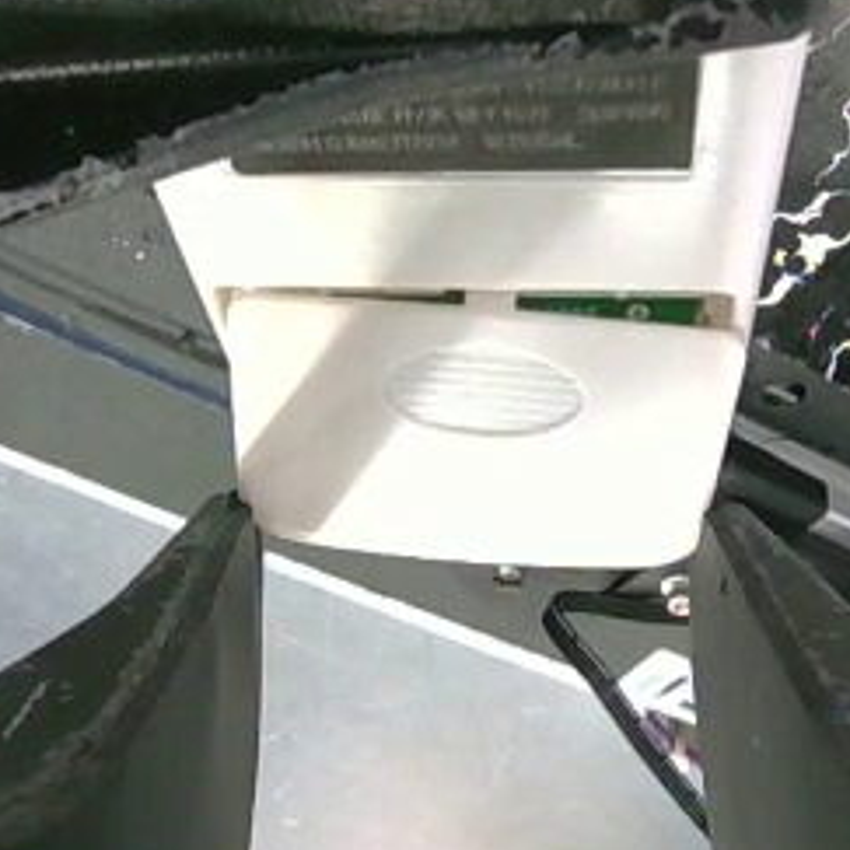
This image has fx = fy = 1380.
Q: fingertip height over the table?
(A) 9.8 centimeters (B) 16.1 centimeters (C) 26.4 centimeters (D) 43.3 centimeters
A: (B)
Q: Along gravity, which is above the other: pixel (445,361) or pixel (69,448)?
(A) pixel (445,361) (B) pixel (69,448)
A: (A)
